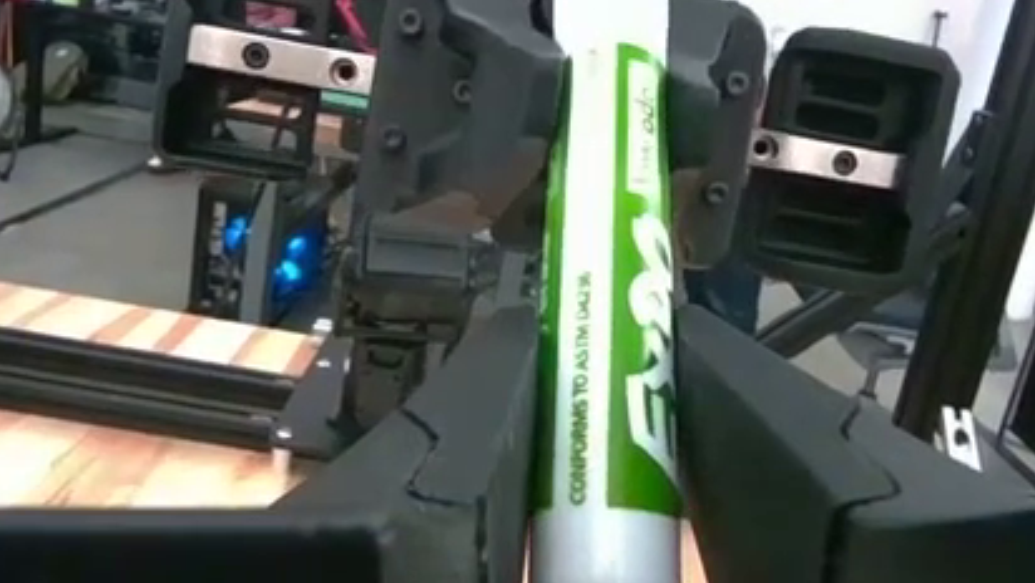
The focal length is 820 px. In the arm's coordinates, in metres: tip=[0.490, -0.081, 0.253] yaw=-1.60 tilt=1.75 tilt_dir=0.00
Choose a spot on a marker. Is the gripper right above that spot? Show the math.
Marker: pixel (601, 250)
Where the gripper would land: (608, 348)
Error right in the picture ≈ -0.004 m
Error up in the picture ≈ -0.006 m (measured in the arm's xy plane; from this camera angle, the point appears above the landing spot)
Picture right, in the arm's axes = (cos(yaw), sin(yaw)) = (cos(-1.60), sin(-1.60)) = (-0.029, -1.000)
Picture up, in the arm's axes = (-sin(yaw), cos(yaw)) = (1.000, -0.029)
Move = error right × picture right + error up × picture up = -0.004 × (-0.029, -1.000) + (-0.006) × (1.000, -0.029) = (-0.006, 0.004) m
Goal = tip + move = (0.490, -0.081) + (-0.006, 0.004) = (0.484, -0.077) m
Length of the move = √((-0.006)² + 0.004²) = 0.007 m
Lined up (within 0.02 m)? 0.007 < 0.02, so yes
